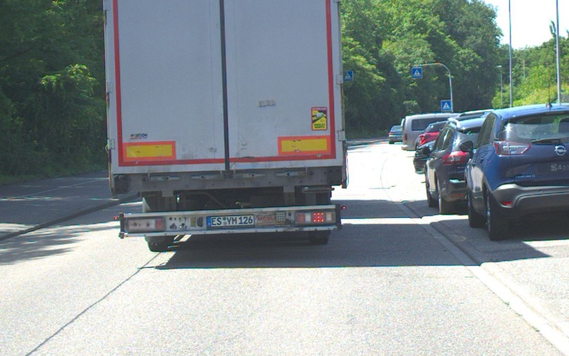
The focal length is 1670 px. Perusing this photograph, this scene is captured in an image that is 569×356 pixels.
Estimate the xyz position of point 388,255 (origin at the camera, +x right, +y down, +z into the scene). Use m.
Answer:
(1.16, 0.85, 18.55)

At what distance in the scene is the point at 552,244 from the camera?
18.8 meters

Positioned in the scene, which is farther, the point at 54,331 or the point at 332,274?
the point at 332,274

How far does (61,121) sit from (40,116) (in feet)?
5.94

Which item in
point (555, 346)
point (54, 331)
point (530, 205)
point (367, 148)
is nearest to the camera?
point (555, 346)

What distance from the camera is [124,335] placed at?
12124 millimetres

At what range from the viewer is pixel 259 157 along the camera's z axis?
1754cm

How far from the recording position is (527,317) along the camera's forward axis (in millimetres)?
12745

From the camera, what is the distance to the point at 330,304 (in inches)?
543

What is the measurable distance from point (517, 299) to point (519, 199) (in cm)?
563

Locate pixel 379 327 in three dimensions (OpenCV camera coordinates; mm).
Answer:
(694, 1087, 12257)

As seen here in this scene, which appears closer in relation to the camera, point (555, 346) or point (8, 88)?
point (555, 346)

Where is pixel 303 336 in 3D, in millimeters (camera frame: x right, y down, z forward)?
(135, 1120, 11905)

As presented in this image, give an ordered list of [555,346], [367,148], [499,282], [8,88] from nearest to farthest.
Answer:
[555,346], [499,282], [367,148], [8,88]

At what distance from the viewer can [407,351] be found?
11012 millimetres

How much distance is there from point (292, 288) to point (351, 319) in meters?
2.53

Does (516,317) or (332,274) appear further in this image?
(332,274)

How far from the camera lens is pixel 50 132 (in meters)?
57.7

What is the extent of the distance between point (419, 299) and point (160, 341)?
315cm

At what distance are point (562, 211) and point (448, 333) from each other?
8738 mm

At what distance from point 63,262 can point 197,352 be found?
346 inches

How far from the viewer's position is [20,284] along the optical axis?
56.0 feet

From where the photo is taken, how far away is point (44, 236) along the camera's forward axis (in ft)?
84.2
